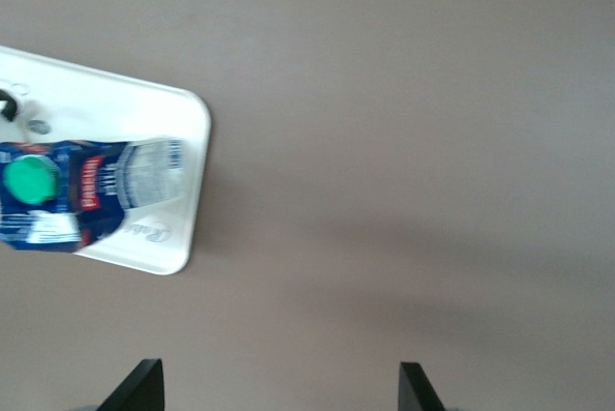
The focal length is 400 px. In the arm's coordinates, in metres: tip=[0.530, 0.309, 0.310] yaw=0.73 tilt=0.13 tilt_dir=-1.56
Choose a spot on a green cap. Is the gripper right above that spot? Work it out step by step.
Green cap: pixel (30, 177)
Where the gripper would land: (322, 221)
Offset right in the image ≈ -0.190 m
Offset up in the image ≈ 0.069 m
Image right, in the arm's axes = (cos(yaw), sin(yaw)) = (cos(0.73), sin(0.73)) = (0.745, 0.667)
Image up, in the arm's axes = (-sin(yaw), cos(yaw)) = (-0.667, 0.745)
Move = offset right × image right + offset up × image up = -0.190 × (0.745, 0.667) + 0.069 × (-0.667, 0.745) = (-0.188, -0.075) m
Target = tip + move = (0.530, 0.309) + (-0.188, -0.075) = (0.342, 0.234) m
Length of the move = √((-0.188)² + (-0.075)²) = 0.202 m
Lined up (within 0.02 m)? 0.202 ≥ 0.02, so no
